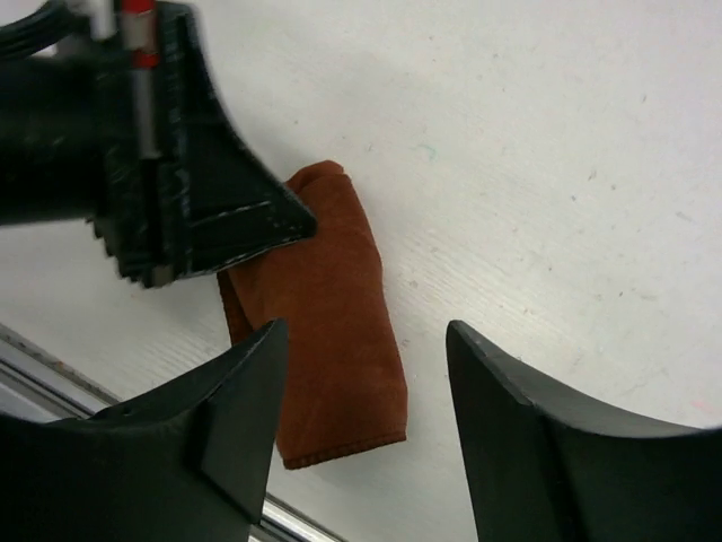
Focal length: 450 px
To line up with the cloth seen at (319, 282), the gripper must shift left.
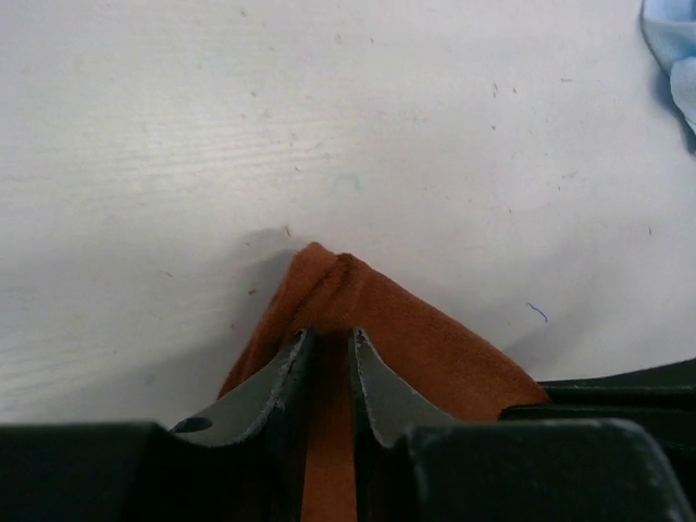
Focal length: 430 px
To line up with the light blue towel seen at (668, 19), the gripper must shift right.
